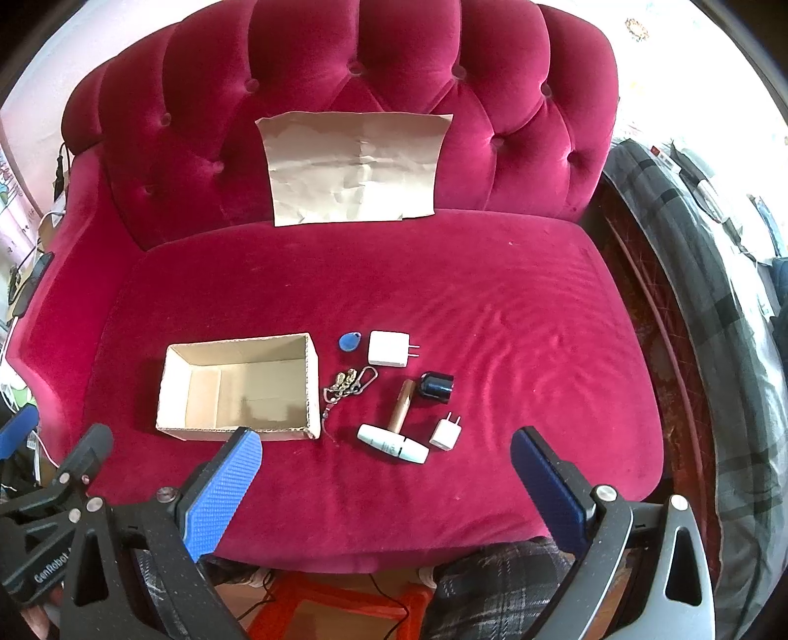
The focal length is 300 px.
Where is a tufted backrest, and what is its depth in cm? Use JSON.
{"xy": [523, 123], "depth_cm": 41.1}
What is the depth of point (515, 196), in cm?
53.7
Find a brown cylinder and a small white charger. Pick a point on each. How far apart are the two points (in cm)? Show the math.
Brown cylinder: at (403, 403), depth ≈ 37.4 cm
Small white charger: at (447, 432), depth ≈ 34.7 cm
Gap across the image ≈ 6.0 cm
Depth gap = 37.4 - 34.7 = 2.7 cm
Straight-line distance = √(gap across the image² + depth gap²) = √(6.0² + 2.7²) = 6.6 cm
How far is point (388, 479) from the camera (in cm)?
34.3
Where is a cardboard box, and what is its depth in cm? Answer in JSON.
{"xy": [255, 383], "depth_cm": 38.5}
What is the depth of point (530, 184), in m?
0.512
